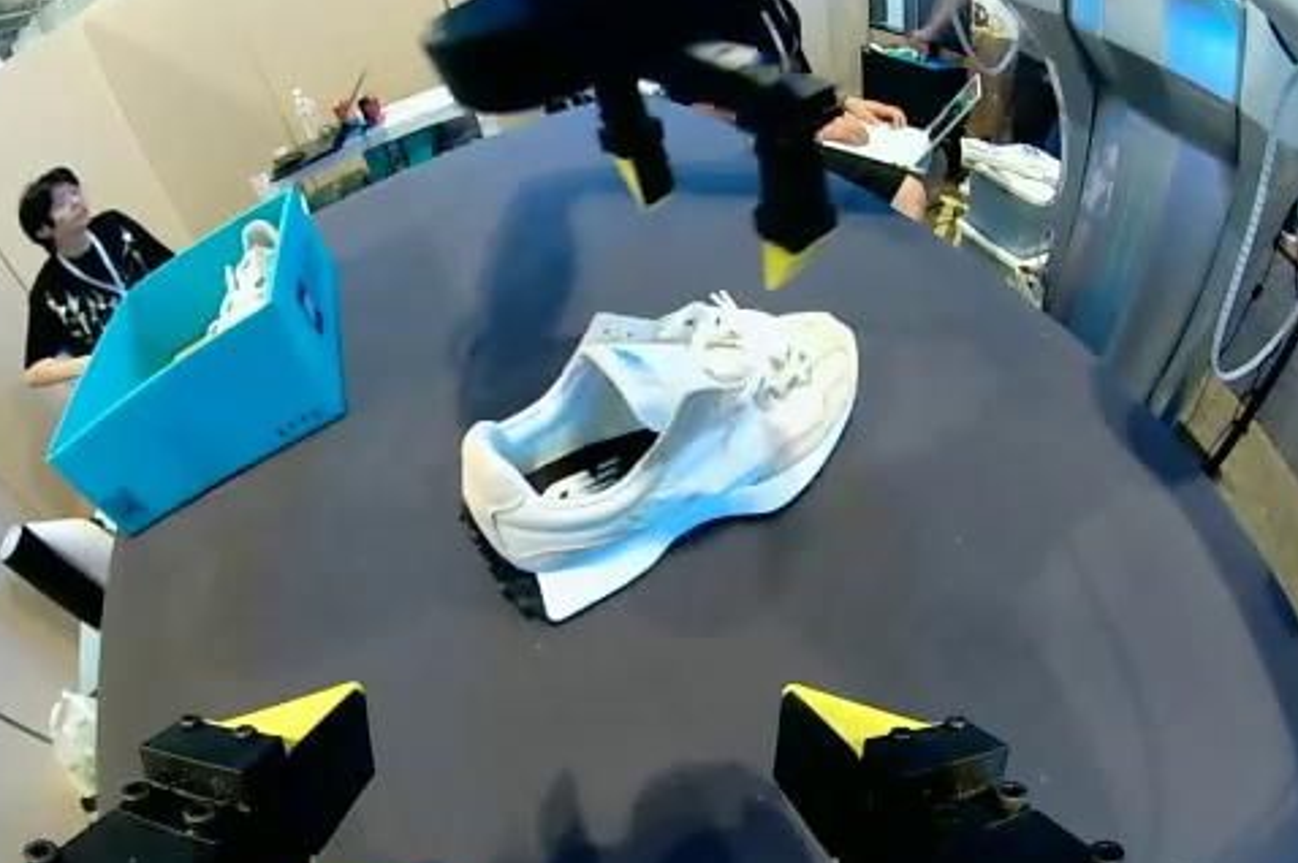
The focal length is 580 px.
> Taking the teal box @ (x=158, y=424) as reference, does the shoe @ (x=696, y=416) lie to the right or left of it in the picture?
[a] left
[b] right
[b]
> Is the shoe @ (x=696, y=416) supposed to come closer to the camera or go farther from the camera to get to the teal box @ (x=158, y=424)?
[a] closer
[b] farther
[b]
> Looking at the gripper camera image, is the shoe @ (x=696, y=416) wider than 21 cm?
[a] Yes
[b] No
[b]
